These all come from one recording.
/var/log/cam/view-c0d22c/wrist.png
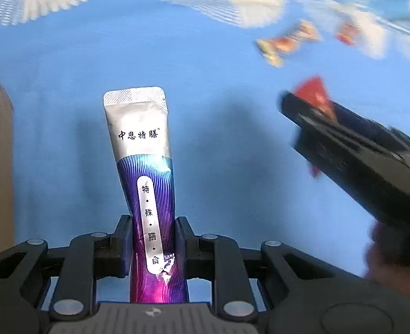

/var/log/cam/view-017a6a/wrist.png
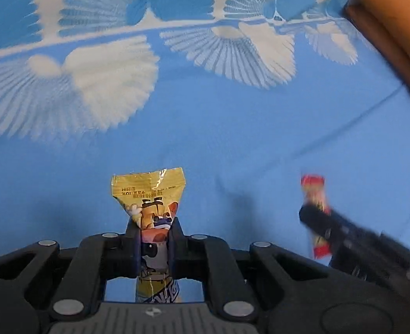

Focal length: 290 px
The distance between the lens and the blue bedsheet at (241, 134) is 356 mm.
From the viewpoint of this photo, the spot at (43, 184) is 244 mm away.
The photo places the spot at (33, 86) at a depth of 289 mm.
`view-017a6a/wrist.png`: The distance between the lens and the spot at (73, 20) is 319 mm.
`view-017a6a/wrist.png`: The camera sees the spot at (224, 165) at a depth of 324 mm.
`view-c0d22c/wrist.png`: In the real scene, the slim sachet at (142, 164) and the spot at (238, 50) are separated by 260 mm, point to point.
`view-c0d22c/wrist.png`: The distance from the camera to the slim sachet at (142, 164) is 156 mm.
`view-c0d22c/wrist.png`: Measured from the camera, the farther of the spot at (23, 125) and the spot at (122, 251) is the spot at (23, 125).
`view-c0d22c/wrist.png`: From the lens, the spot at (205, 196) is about 276 mm away.
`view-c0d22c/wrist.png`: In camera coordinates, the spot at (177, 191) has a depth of 269 mm.
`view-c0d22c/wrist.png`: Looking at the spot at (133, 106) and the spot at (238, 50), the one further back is the spot at (238, 50).
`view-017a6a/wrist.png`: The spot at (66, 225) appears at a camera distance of 234 mm.
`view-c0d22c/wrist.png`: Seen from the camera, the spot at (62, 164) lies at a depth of 243 mm.
